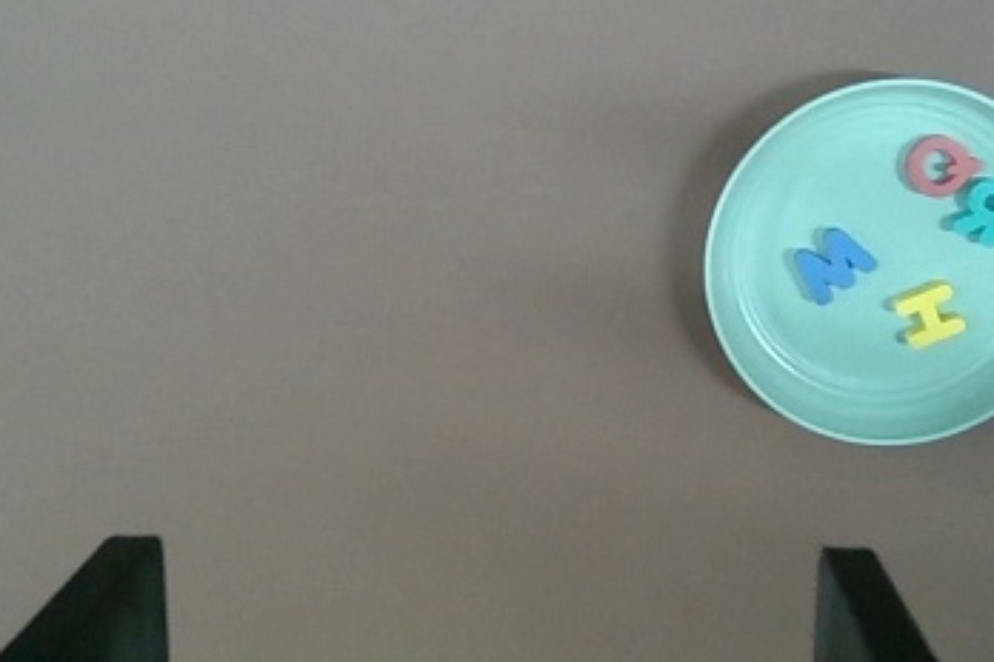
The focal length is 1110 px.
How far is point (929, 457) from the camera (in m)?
0.629
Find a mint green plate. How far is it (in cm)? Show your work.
Position in the image: (835, 369)
Endpoints: (896, 81), (896, 443)
Size in the image = 443 - 81 = 362 px
Physical size ≈ 19.7 cm
Depth = focal length × physical size / size in the image = 1110 × 19.7 / 362 = 60.4 cm
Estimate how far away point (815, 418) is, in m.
0.602
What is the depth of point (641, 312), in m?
0.618
